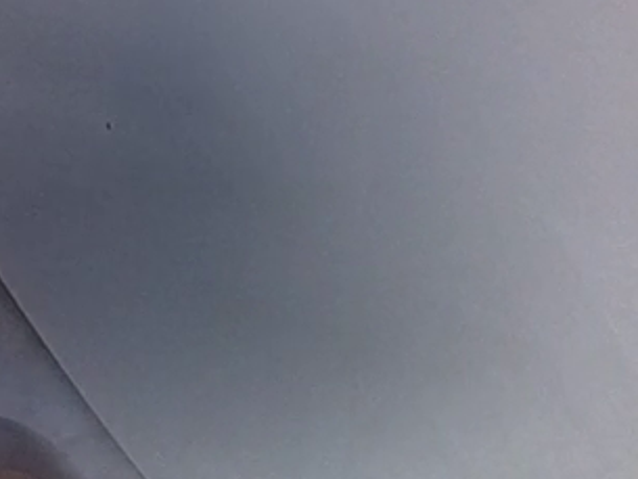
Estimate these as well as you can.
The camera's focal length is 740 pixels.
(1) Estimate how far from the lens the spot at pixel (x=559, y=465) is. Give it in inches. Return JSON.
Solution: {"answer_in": 8.0}
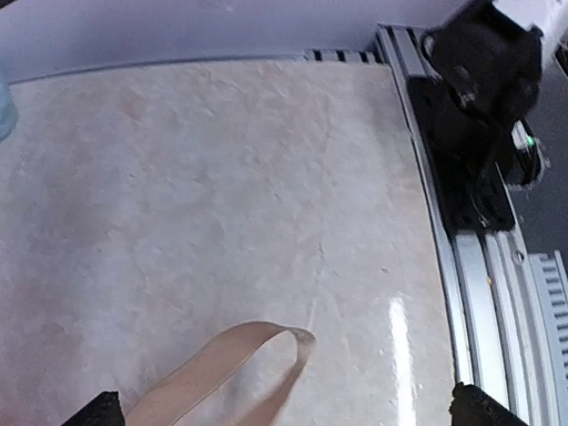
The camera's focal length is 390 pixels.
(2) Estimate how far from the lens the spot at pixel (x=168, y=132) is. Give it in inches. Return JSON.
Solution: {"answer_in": 14.6}
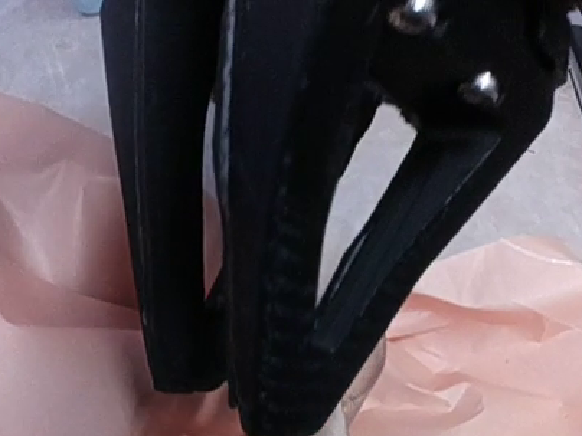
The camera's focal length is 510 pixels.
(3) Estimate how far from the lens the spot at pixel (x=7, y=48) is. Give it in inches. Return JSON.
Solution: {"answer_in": 18.4}
